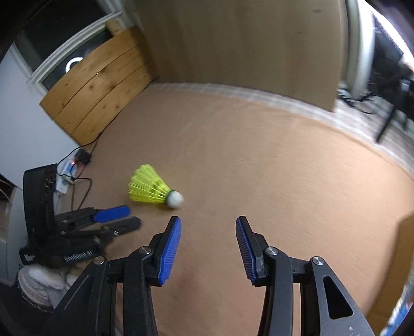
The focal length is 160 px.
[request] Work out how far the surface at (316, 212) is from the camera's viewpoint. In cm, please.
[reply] 16.3 centimetres or so.
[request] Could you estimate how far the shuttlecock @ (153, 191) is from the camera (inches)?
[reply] Its depth is about 8.8 inches.
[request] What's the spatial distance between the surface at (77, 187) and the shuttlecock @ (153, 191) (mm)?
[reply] approx 336 millimetres
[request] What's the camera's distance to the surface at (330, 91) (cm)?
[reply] Maybe 19.0 centimetres.
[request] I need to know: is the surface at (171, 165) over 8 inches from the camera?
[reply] yes
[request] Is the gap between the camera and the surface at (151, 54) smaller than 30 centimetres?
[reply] no
